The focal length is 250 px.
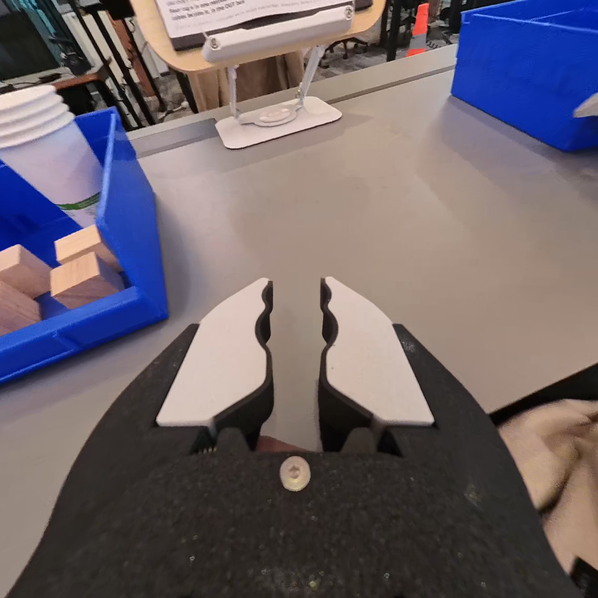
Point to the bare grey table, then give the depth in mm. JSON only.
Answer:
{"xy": [356, 210], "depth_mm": 290}

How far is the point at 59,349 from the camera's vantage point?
18.4 cm

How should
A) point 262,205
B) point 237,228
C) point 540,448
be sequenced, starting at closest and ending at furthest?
point 540,448 → point 237,228 → point 262,205

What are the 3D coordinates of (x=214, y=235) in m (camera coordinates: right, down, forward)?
(-0.100, -0.075, 0.297)

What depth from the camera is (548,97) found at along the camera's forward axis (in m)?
0.306

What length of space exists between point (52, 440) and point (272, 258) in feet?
0.718

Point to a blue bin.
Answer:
(129, 226)

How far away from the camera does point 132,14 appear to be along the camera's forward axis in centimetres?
182.3

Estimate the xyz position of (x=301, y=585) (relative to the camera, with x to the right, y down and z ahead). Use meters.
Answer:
(0.000, 0.042, 0.037)

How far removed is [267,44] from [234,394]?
0.453m

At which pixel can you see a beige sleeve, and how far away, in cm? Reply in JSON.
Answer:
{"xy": [550, 453], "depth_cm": 20.1}

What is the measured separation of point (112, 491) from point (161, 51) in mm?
464

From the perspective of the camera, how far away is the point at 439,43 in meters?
3.202

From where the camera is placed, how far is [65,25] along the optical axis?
252.6 centimetres

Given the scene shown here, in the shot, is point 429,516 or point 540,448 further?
point 540,448

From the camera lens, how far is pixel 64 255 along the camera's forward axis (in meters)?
0.237

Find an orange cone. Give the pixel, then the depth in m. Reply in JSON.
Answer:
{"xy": [420, 29], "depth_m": 1.376}

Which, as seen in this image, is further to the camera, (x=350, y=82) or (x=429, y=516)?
(x=350, y=82)

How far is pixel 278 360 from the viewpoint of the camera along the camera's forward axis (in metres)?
0.191

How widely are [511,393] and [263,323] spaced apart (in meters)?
0.166

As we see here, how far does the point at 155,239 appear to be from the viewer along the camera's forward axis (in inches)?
10.93
